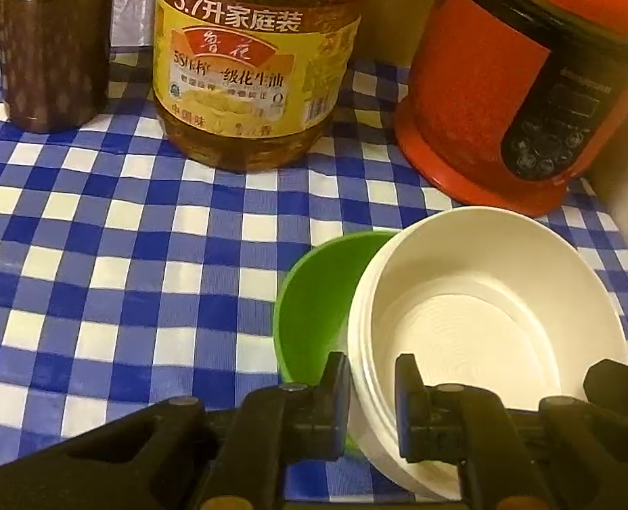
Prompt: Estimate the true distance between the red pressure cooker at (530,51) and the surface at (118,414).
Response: 376 millimetres.

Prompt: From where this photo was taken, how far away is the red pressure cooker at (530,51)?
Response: 327 millimetres.

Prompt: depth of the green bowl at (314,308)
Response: 301 millimetres.

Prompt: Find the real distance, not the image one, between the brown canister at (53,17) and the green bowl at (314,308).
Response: 312 millimetres.

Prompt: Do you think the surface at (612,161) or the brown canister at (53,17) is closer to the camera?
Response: The brown canister at (53,17).

